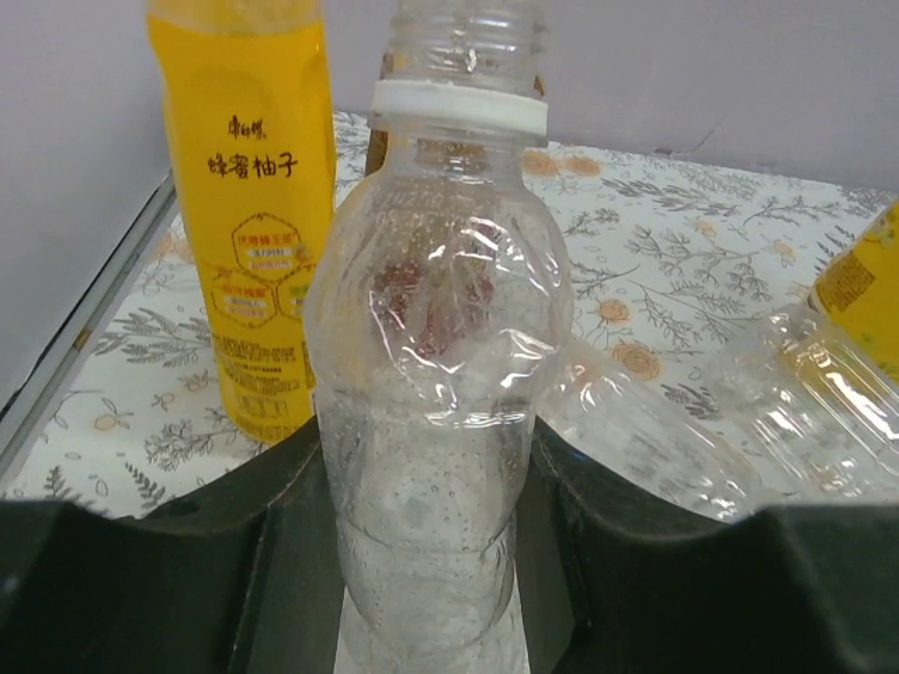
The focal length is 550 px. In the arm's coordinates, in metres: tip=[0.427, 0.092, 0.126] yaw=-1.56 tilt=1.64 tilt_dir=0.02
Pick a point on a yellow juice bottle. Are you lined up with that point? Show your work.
Yellow juice bottle: pixel (245, 63)
Where the gripper would land if lowered vertically: (407, 561)
Offset right in the picture ~ -0.053 m
Offset up in the picture ~ 0.051 m
Picture right, in the arm's axes = (cos(yaw), sin(yaw)) = (cos(-1.56), sin(-1.56)) = (0.011, -1.000)
Picture up, in the arm's axes = (-sin(yaw), cos(yaw)) = (1.000, 0.011)
Move = offset right * picture right + offset up * picture up = -0.053 * (0.011, -1.000) + 0.051 * (1.000, 0.011) = (0.050, 0.054) m
Goal = tip + move = (0.427, 0.092) + (0.050, 0.054) = (0.477, 0.146) m
Distance to move = sqrt(0.050**2 + 0.054**2) = 0.074 m
Lined up (within 0.02 m)? 0.074 >= 0.02, so no
